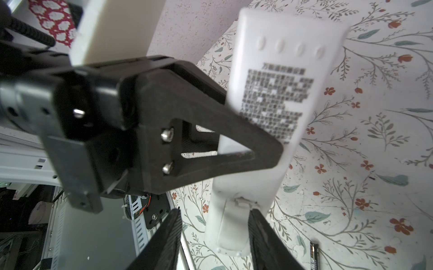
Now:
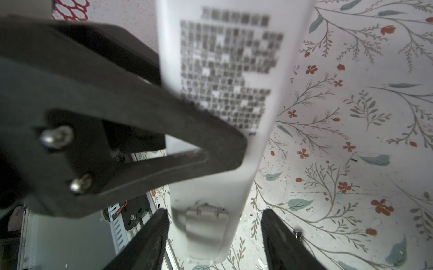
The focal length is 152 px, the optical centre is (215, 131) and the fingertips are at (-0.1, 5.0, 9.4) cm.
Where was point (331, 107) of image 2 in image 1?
[349, 127]
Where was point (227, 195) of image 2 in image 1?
[261, 190]
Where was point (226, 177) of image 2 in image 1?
[262, 174]
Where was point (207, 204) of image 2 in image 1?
[242, 197]
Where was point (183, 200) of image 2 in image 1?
[225, 192]
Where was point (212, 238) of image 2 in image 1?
[242, 229]
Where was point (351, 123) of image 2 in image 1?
[369, 143]
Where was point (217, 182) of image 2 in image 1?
[254, 178]
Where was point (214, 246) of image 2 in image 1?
[242, 238]
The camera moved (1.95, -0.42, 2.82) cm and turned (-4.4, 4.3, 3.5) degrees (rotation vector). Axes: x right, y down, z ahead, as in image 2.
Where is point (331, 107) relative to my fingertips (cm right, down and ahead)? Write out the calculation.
In image 1: (349, 127)
Lens distortion: small
With the camera's turn undone = (349, 127) rotated by (4.4, -4.3, -3.5) degrees = (330, 108)
Parallax in x = 330 − 331 = -1 px, too small to triangulate
Depth ≈ 22.4 cm
Right of the camera ≈ 17.3 cm
Down from the camera ≈ -3.2 cm
From the fingertips = (right, down, depth) − fingertips = (17.3, -3.2, 22.4) − (-0.1, 5.0, 9.4) = (17.4, -8.2, 13.0) cm
If I closed now, would that point be between the fingertips? no
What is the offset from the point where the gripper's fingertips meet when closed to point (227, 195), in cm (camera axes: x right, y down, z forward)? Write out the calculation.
In image 1: (261, 190)
Lens distortion: small
With the camera's turn undone = (261, 190) rotated by (4.4, -4.3, -3.5) degrees = (251, 173)
Parallax in x = 251 − 227 = 24 px
Pixels from centre = 251 − 215 = 36 px
Depth = (focal length × move right − pixels from centre × move ahead) ÷ parallax = (152 × 1.95 − 36 × 2.82) ÷ 24 = (296.4 − 101.52) ÷ 24 = 194.88 ÷ 24 = 8.1 cm
Right of the camera ≈ 0.7 cm
Down from the camera ≈ 3.2 cm
From the fingertips = (right, down, depth) − fingertips = (0.7, 3.2, 8.1) − (-0.1, 5.0, 9.4) = (0.8, -1.8, -1.3) cm
If I closed now, would that point be between the fingertips? no
